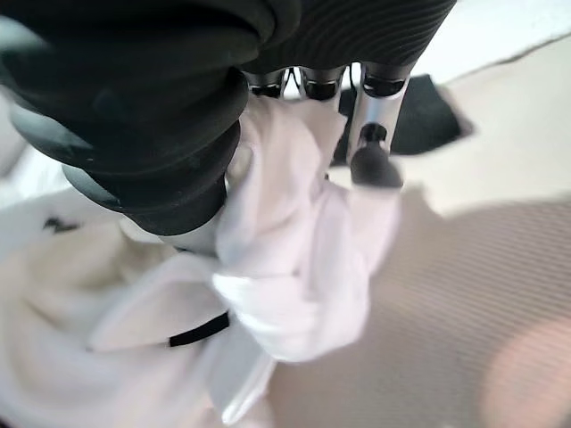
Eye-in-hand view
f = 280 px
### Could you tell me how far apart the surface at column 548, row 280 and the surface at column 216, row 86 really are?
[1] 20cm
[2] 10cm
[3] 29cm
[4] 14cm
[4] 14cm

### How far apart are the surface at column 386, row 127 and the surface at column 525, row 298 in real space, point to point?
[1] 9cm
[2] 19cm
[1] 9cm

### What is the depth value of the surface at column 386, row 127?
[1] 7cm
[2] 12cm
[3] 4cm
[2] 12cm

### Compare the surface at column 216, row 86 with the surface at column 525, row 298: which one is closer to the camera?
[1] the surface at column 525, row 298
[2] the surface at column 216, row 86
[2] the surface at column 216, row 86

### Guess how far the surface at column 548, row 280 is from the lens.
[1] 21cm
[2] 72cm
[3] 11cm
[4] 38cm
[3] 11cm

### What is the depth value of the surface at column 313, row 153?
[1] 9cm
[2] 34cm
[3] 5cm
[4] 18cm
[1] 9cm

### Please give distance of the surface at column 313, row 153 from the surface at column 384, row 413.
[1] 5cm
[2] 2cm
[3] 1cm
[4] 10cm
[4] 10cm

